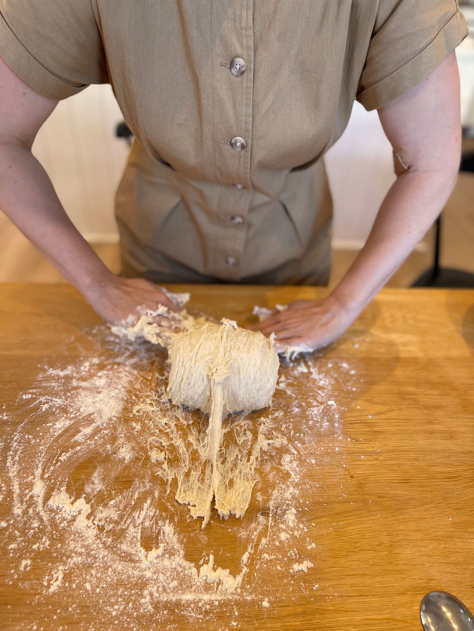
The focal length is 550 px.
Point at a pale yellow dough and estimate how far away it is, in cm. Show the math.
Position in the image: (220, 382)
Opposite edges: (203, 526), (230, 322)
Span in pixels = sqrt((230 - 203)**2 + (526 - 322)**2) = 206 px
Real span ~ 27.0 cm
Distance from the camera = focal length * real span / span in pixels = 550 * 27.0 / 206 = 72.1 cm
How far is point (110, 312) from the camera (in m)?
0.796
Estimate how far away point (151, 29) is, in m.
0.644
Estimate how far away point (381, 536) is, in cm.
62.5
